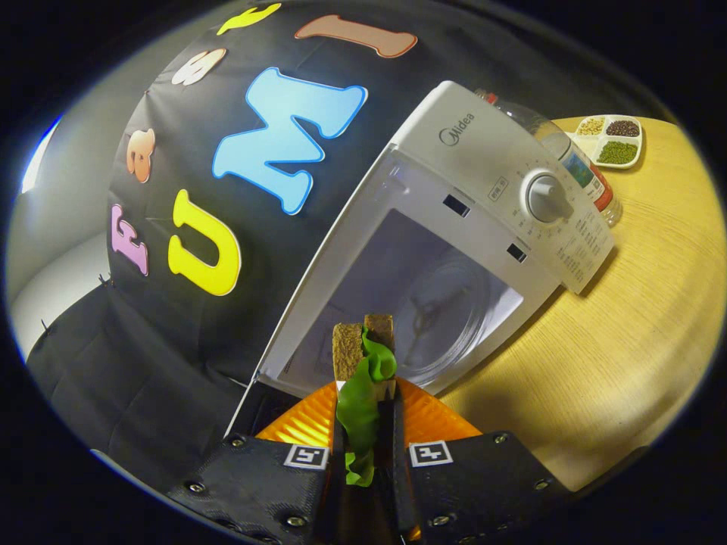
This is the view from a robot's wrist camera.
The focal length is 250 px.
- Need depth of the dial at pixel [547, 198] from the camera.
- Roughly 13.0 centimeters.
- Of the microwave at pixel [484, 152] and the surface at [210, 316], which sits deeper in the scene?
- The surface at [210, 316] is the more distant one.
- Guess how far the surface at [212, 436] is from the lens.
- Around 57.3 centimeters.
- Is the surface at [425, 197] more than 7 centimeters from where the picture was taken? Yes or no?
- Yes
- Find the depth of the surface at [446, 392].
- That's 30.7 centimeters.
